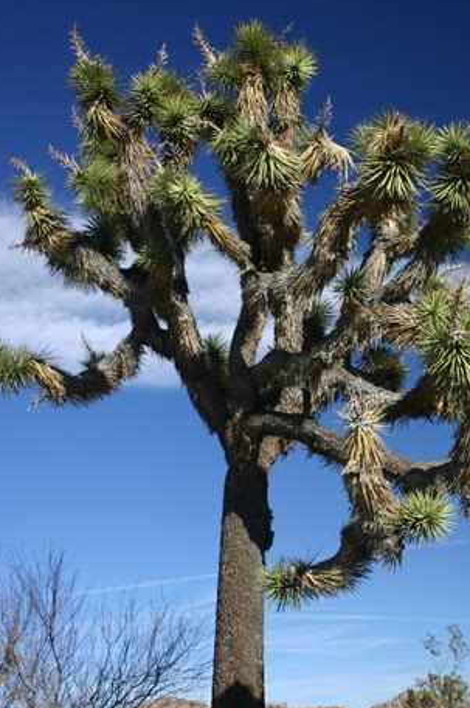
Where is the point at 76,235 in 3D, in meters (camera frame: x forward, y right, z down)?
(13.80, -2.10, -1.58)

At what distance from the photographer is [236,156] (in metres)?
12.3

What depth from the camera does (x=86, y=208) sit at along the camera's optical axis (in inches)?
546

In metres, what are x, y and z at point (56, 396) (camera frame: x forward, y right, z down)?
(13.20, -2.28, 0.55)

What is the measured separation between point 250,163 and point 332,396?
294cm

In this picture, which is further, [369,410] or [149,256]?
[149,256]

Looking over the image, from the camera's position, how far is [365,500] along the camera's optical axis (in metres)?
10.0

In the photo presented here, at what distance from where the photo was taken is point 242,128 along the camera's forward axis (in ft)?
40.6

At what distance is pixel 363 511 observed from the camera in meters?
10.2

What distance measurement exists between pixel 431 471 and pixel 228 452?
2.68m

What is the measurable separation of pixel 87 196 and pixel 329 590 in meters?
6.12

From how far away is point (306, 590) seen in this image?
34.5ft

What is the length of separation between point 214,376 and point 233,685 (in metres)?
3.92

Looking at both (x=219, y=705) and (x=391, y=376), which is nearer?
(x=219, y=705)

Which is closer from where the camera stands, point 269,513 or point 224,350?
point 269,513

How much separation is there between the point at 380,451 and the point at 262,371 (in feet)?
7.74

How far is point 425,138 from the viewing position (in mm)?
10588

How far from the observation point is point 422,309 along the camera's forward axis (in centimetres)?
1085

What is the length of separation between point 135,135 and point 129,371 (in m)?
3.10

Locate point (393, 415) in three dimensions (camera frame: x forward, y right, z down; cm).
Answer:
(1156, 180, 70)

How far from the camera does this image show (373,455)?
10.1 metres
